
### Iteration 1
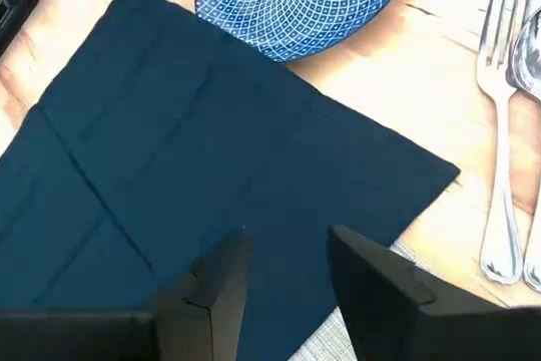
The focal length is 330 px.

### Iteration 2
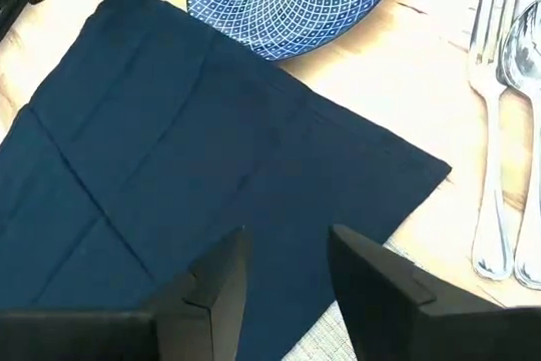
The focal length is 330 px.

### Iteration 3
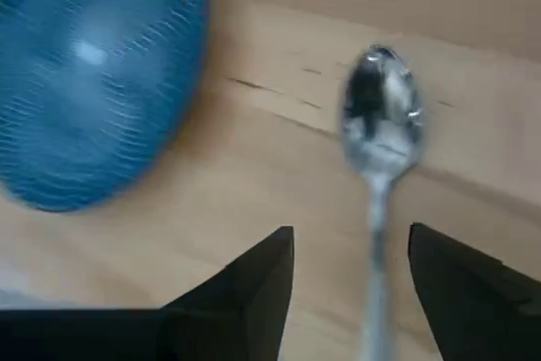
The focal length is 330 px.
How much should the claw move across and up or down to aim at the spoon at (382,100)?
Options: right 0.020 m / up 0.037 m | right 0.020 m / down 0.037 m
right 0.020 m / up 0.037 m
